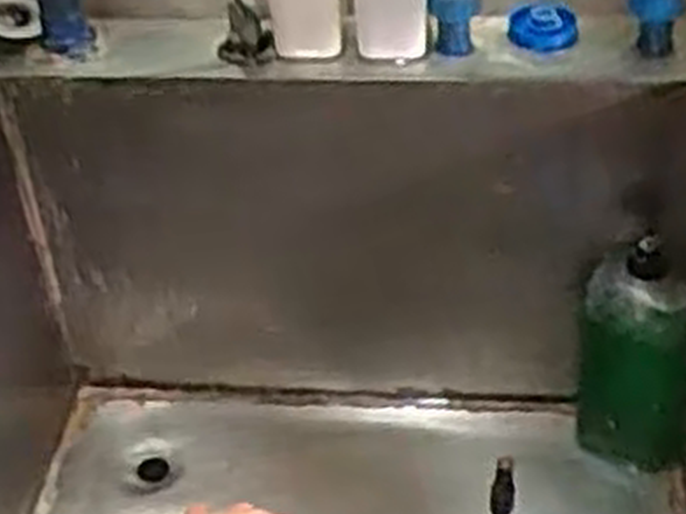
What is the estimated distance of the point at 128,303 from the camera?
1.349 m

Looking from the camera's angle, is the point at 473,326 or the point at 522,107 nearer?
the point at 522,107

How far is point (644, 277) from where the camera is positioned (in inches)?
45.09

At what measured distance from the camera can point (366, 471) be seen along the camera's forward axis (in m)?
1.322

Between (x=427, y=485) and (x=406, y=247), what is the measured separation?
0.810ft

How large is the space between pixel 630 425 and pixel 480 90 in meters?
0.389

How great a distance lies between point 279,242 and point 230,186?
0.087 meters

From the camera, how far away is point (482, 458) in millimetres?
1286

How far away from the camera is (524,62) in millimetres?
1113

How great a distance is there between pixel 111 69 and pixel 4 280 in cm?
30.9

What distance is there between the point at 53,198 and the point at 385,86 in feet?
1.221

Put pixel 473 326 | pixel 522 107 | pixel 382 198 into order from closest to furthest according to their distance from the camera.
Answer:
pixel 522 107 < pixel 382 198 < pixel 473 326

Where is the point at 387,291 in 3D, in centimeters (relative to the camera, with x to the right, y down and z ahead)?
(4.6, 3.6, 131.8)

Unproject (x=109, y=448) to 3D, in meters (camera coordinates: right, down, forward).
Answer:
(-0.248, 0.203, 1.332)

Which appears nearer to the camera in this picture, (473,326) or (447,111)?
(447,111)

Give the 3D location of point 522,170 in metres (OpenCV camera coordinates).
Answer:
(0.169, -0.081, 1.195)

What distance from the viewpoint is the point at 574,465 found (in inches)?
50.79

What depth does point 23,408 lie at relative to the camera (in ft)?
4.380

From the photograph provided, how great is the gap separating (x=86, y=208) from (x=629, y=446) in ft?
1.955

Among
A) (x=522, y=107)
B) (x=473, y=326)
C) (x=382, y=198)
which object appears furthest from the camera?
(x=473, y=326)

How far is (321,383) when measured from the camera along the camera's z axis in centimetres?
139.1

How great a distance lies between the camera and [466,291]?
1.312 meters

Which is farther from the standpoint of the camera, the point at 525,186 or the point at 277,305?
the point at 277,305
